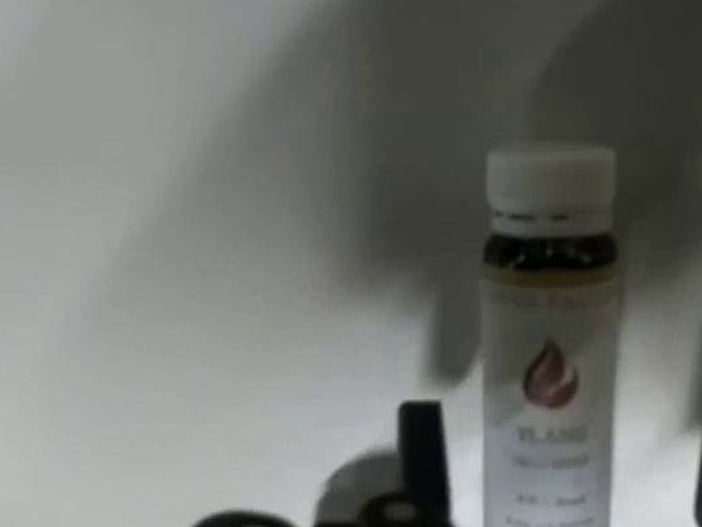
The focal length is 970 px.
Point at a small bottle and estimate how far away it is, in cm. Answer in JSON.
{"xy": [552, 252], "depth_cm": 15.6}
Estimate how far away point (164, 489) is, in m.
0.210
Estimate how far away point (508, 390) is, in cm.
16.4
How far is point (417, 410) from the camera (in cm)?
16.0
